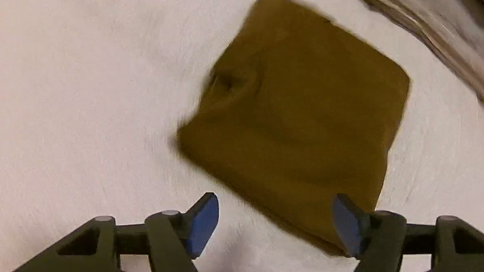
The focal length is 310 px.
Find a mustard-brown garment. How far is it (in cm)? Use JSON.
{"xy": [299, 153], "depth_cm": 28.4}
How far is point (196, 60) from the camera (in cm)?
29.6
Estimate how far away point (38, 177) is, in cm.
18.8
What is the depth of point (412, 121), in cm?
37.9
